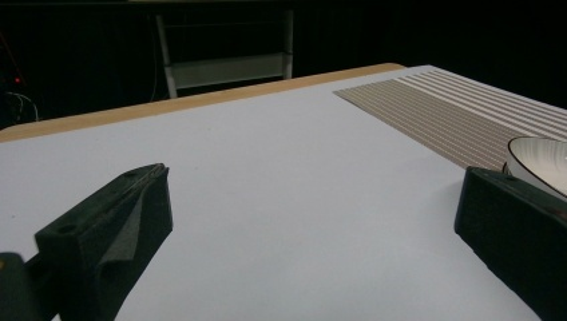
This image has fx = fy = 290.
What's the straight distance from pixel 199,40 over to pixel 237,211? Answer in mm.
1575
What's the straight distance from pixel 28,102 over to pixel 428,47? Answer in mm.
1864
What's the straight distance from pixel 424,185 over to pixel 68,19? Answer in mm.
1606
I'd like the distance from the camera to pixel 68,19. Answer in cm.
127.6
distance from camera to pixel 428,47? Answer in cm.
114.3
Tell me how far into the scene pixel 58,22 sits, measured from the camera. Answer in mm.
1285
